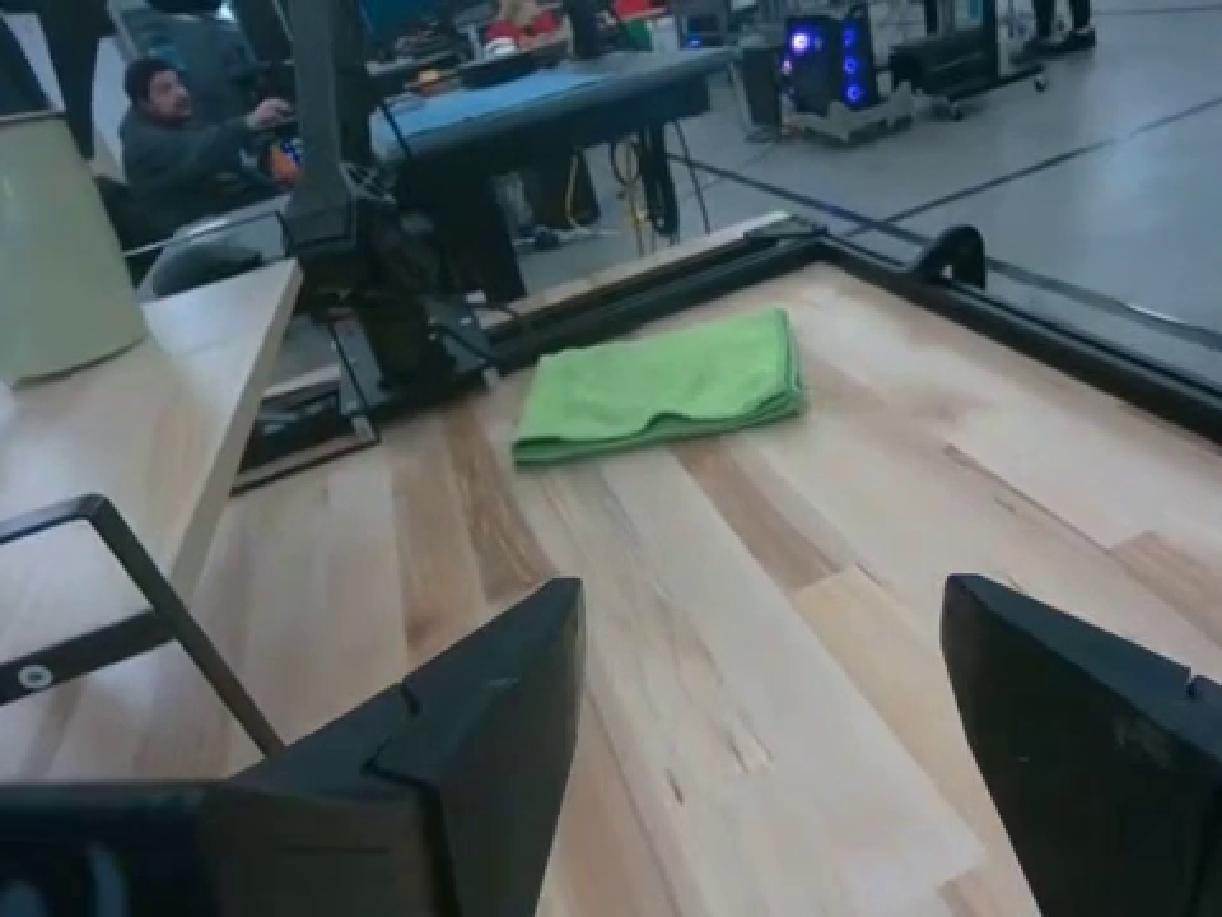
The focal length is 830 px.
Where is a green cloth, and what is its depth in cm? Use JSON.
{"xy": [701, 380], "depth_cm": 56.4}
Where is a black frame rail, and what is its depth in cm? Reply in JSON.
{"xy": [164, 625], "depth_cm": 21.9}
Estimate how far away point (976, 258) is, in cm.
63.1
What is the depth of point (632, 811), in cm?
30.6
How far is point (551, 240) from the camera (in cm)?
369.9
